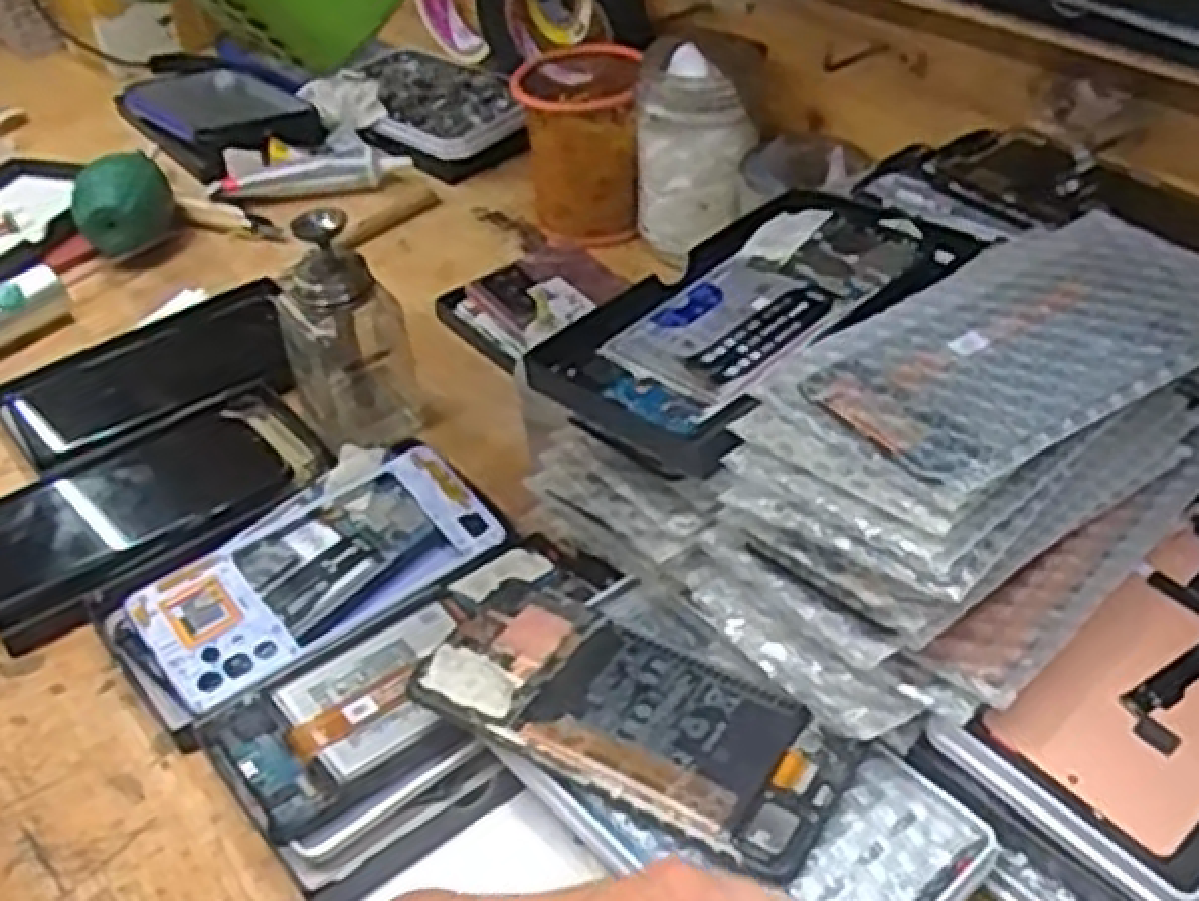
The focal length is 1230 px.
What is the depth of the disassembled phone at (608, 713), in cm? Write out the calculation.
Opposite edges: (459, 624), (828, 822)
True size parallel to the image plane ≈ 15.4 cm
Size in the image = √((828 − 459)² + (822 − 624)²) = 419 px
Distance = focal length × true size / size in the image = 1230 × 15.4 / 419 = 45.2 cm
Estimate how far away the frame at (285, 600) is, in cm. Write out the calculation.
Opposite edges: (150, 671), (464, 480)
True size parallel to the image plane ≈ 16.6 cm
Size in the image = √((464 − 150)² + (671 − 480)²) = 368 px
Distance = focal length × true size / size in the image = 1230 × 16.6 / 368 = 55.5 cm
